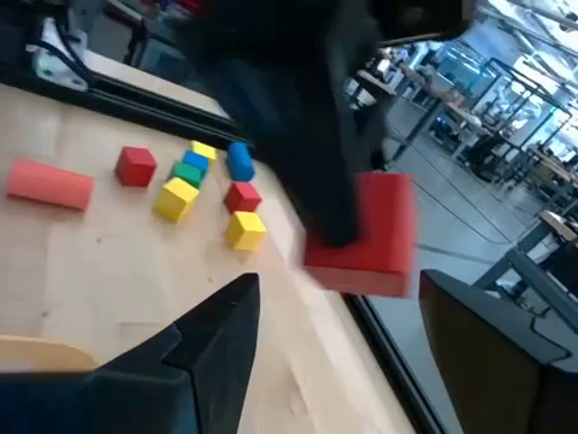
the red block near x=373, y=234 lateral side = Right.
